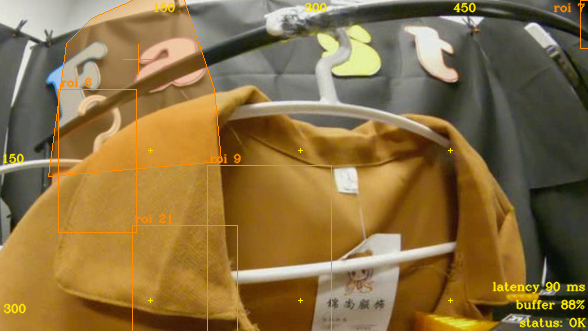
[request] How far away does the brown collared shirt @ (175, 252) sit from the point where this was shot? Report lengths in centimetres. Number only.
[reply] 9.0
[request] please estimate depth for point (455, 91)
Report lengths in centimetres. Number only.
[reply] 79.2
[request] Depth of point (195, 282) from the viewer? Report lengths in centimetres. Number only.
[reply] 8.7
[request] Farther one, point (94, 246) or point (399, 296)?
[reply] point (399, 296)
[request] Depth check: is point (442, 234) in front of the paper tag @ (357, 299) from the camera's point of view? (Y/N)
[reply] N
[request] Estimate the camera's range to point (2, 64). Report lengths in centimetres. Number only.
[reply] 57.8
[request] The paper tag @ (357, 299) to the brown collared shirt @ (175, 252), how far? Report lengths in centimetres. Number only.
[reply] 9.7
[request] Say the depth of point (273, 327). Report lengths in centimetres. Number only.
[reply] 12.4
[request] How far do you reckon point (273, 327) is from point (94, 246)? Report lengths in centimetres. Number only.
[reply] 9.3
